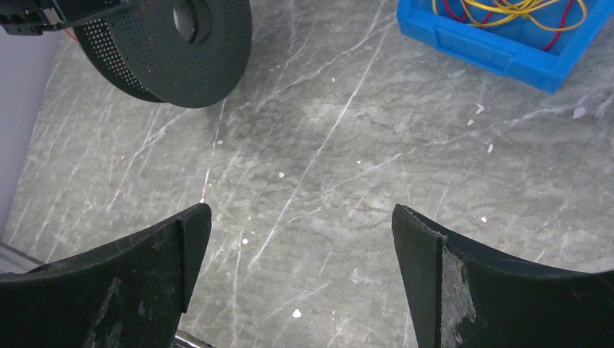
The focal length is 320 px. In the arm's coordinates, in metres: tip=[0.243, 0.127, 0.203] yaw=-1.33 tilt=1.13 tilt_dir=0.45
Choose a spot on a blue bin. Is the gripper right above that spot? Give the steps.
Blue bin: at (502, 48)
Going straight down, the gripper lands at: (385, 227)
Error right in the picture: about 0.114 m
Error up in the picture: about 0.141 m
Picture right, in the arm's axes = (cos(yaw), sin(yaw)) = (cos(-1.33), sin(-1.33)) = (0.238, -0.971)
Picture up, in the arm's axes = (-sin(yaw), cos(yaw)) = (0.971, 0.238)
Move = error right * picture right + error up * picture up = 0.114 * (0.238, -0.971) + 0.141 * (0.971, 0.238) = (0.164, -0.077) m
Goal = tip + move = (0.243, 0.127) + (0.164, -0.077) = (0.407, 0.050) m
Length of the move = sqrt(0.164^2 + (-0.077)^2) = 0.181 m
Lined up (within 0.02 m)? 0.181 >= 0.02, so no
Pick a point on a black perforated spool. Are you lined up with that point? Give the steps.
Black perforated spool: at (190, 72)
Going straight down, the gripper lands at: (385, 227)
Error right in the picture: about -0.191 m
Error up in the picture: about 0.170 m
Picture right, in the arm's axes = (cos(yaw), sin(yaw)) = (cos(-1.33), sin(-1.33)) = (0.238, -0.971)
Picture up, in the arm's axes = (-sin(yaw), cos(yaw)) = (0.971, 0.238)
Move = error right * picture right + error up * picture up = -0.191 * (0.238, -0.971) + 0.170 * (0.971, 0.238) = (0.120, 0.226) m
Goal = tip + move = (0.243, 0.127) + (0.120, 0.226) = (0.363, 0.353) m
Length of the move = sqrt(0.120^2 + 0.226^2) = 0.256 m
Lined up (within 0.02 m)? 0.256 >= 0.02, so no
